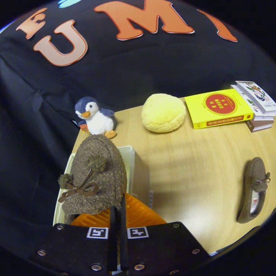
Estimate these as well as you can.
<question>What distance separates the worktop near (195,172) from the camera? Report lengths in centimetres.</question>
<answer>33.9</answer>
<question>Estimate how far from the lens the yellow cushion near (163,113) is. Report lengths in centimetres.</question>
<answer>39.4</answer>
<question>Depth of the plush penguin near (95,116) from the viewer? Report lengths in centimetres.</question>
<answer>47.2</answer>
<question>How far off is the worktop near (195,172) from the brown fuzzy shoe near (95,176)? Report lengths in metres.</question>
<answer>0.316</answer>
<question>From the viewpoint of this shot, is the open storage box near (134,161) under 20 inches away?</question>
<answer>Yes</answer>
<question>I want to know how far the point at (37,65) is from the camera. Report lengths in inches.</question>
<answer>17.5</answer>
